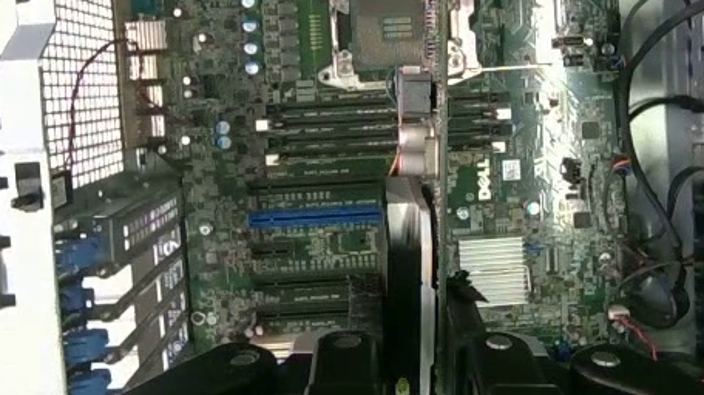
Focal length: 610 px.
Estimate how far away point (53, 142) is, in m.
0.24
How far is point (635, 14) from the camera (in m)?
0.39
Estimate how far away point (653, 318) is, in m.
0.39
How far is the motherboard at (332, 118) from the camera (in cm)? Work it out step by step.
True size ≈ 29.8 cm
Endpoints: (137, 125), (612, 110)
Size in the image = √((612 - 137)² + (125 - 110)²) = 475 px
Depth = focal length · true size / size in the image = 610 · 29.8 / 475 = 38.3 cm
